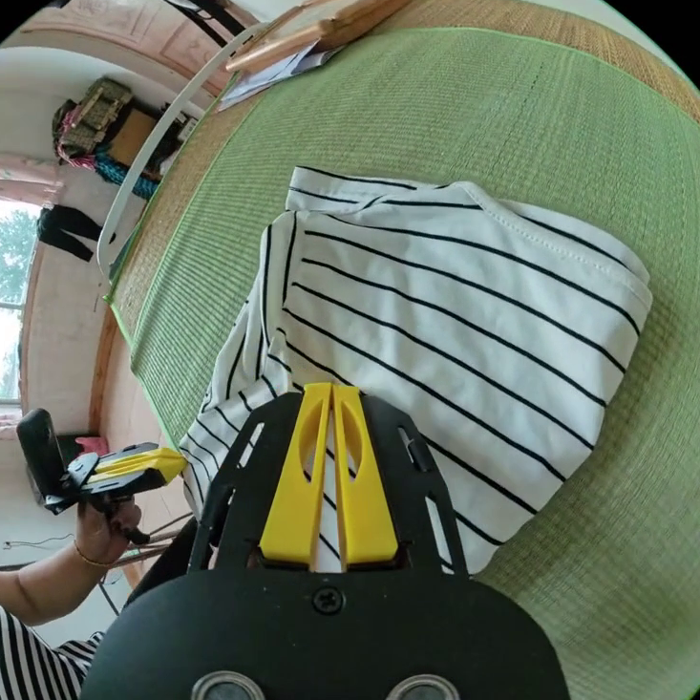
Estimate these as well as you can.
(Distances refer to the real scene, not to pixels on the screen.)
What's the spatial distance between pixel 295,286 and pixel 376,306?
71 millimeters
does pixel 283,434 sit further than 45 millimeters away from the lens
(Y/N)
Y
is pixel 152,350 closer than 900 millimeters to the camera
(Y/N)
Y
